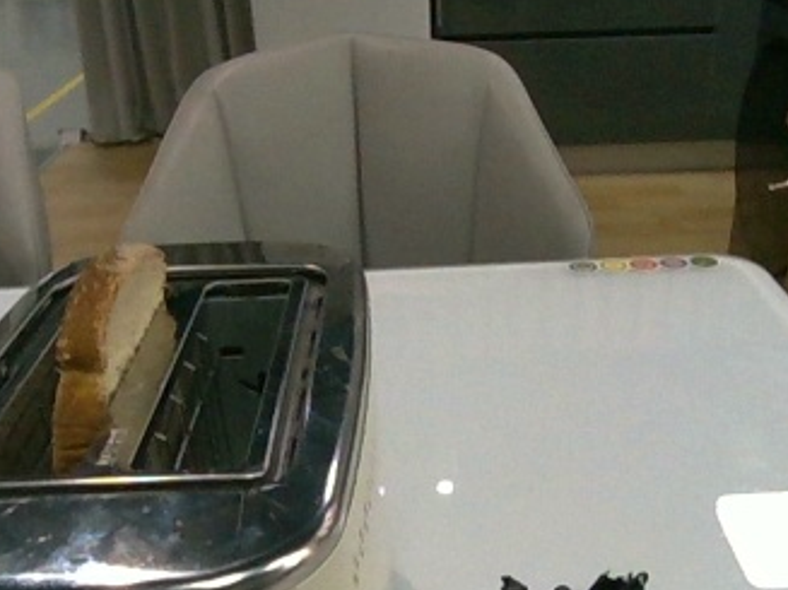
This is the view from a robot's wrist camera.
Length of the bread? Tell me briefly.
I'd guess 83 millimetres.
